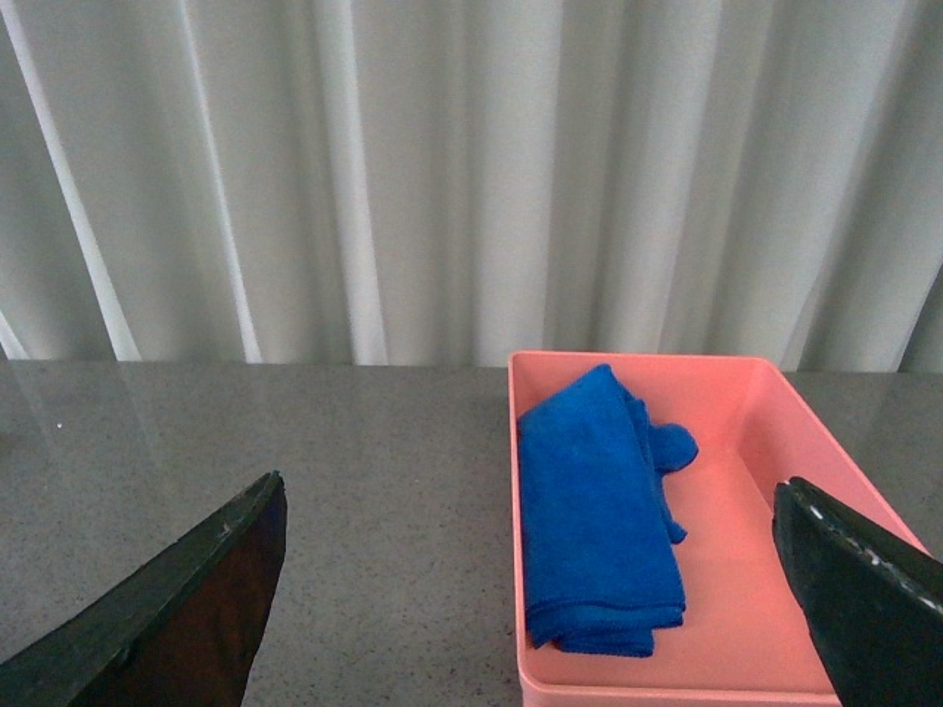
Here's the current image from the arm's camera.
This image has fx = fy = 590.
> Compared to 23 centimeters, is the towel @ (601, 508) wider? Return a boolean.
false
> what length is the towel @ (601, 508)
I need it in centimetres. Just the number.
22.4
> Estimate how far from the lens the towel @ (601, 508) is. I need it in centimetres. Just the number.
42.0
